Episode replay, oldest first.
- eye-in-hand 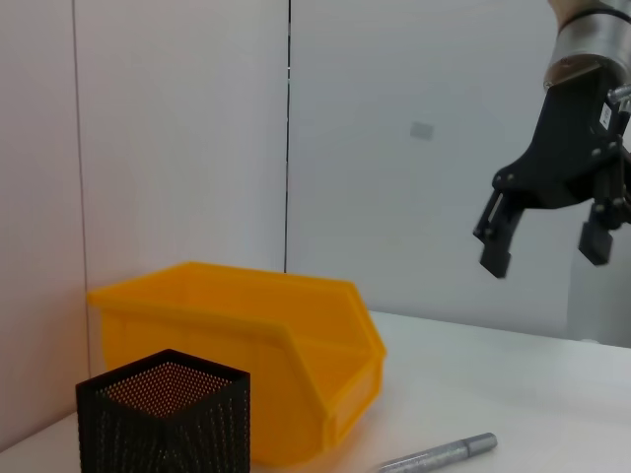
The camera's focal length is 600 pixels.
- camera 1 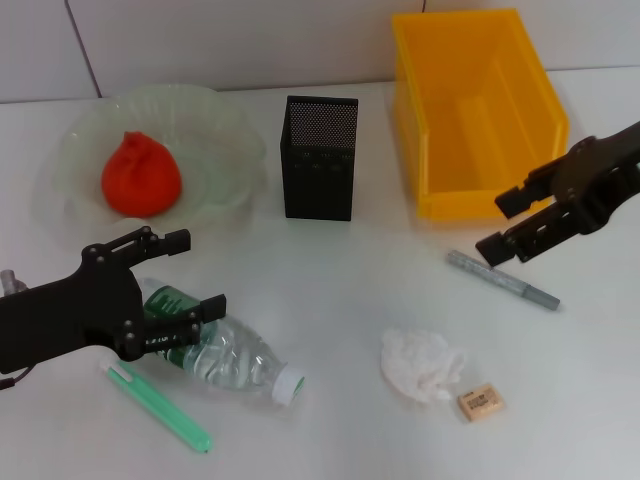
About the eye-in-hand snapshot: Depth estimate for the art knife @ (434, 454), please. Looks like 464 millimeters.
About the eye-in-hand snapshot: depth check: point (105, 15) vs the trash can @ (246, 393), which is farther Point (105, 15) is the farther one.
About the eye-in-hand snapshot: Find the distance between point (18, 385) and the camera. Around 500 millimeters.
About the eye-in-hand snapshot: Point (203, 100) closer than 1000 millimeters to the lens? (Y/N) Y
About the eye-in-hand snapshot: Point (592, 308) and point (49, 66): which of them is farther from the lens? The farther one is point (592, 308).
